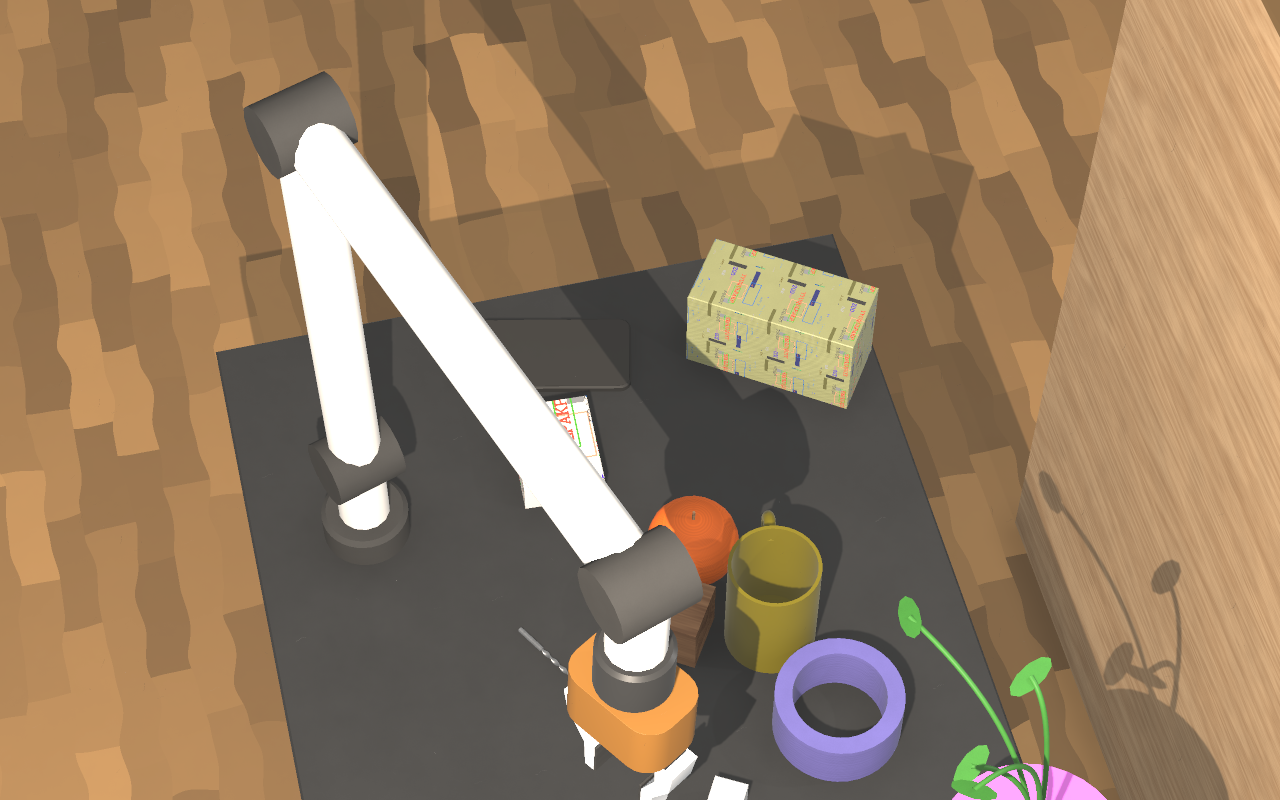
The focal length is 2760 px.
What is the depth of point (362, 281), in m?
3.248
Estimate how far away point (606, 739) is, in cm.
186.7
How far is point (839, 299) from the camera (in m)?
2.364
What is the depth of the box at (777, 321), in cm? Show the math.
Actual size ≈ 16.6 cm
Opposite edges: (689, 295), (870, 350)
Apparent size = √((870 − 689)² + (350 − 295)²) = 189 px
Depth = focal length × actual size ÷ apparent size = 2760 × 16.6 ÷ 189 = 242.4 cm
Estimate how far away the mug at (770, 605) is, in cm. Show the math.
Actual size ≈ 12.4 cm
Opposite edges: (765, 672), (778, 526)
Apparent size = √((778 − 765)² + (672 − 526)²) = 147 px
Depth = focal length × actual size ÷ apparent size = 2760 × 12.4 ÷ 147 = 232.8 cm
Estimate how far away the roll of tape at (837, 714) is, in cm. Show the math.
Actual size ≈ 11.3 cm
Opposite edges: (830, 780), (846, 639)
Apparent size = √((846 − 830)² + (780 − 639)²) = 142 px
Depth = focal length × actual size ÷ apparent size = 2760 × 11.3 ÷ 142 = 219.6 cm
